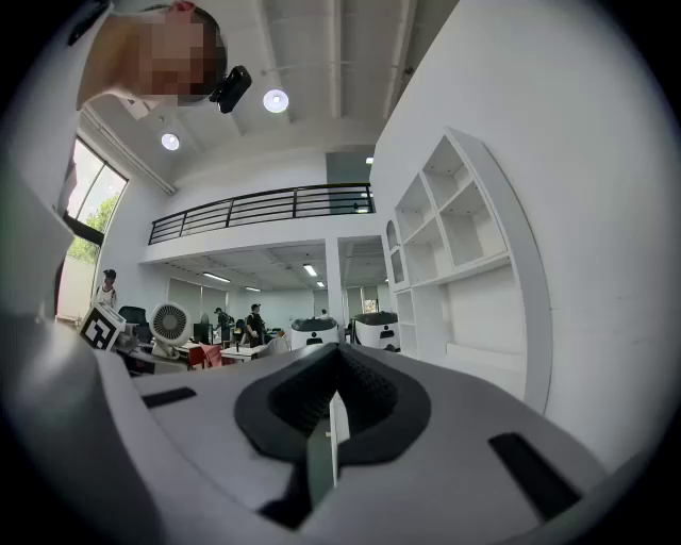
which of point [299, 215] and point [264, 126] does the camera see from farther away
point [264, 126]

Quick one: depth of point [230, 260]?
3.60 metres

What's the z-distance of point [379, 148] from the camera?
2.20 metres

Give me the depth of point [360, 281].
5.91 metres

